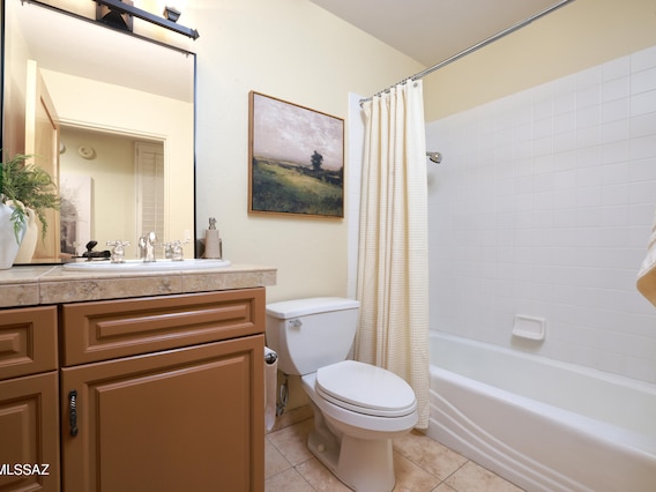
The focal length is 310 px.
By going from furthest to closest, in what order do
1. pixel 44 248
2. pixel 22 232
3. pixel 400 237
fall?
pixel 400 237 > pixel 44 248 > pixel 22 232

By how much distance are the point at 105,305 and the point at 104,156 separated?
77 cm

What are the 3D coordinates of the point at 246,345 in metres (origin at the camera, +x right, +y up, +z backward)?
(-0.25, -0.31, -0.95)

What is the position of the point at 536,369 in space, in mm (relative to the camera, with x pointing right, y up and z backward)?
(1186, -700, -1786)

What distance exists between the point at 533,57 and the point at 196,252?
224cm

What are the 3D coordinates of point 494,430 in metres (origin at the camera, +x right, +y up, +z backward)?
(0.74, -0.82, -1.39)

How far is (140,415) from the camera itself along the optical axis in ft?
2.54

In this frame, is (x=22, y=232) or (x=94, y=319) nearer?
(x=94, y=319)

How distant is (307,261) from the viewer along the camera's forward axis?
183cm

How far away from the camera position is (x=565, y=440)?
1190 millimetres

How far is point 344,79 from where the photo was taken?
1981 mm

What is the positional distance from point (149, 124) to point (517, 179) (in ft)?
6.75

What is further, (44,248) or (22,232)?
(44,248)

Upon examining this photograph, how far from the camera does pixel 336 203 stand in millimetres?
1926

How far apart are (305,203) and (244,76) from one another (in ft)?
2.40

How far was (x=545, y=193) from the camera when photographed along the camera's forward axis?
1831mm

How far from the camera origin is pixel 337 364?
1.54 m

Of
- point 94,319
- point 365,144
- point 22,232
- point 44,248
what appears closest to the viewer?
point 94,319

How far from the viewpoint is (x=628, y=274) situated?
156 cm

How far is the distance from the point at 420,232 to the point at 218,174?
1.09m

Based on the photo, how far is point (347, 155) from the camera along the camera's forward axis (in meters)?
2.00

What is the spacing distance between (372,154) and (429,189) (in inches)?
29.1

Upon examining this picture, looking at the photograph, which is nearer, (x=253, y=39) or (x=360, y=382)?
(x=360, y=382)
